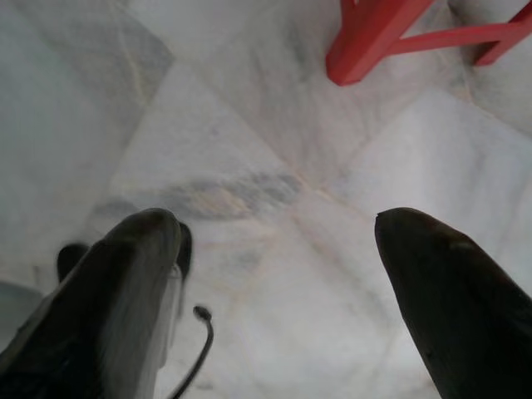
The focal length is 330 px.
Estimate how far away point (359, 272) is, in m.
0.653
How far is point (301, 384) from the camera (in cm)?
65.5
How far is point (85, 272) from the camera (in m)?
0.062
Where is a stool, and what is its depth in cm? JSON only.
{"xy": [373, 37], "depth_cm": 47.7}
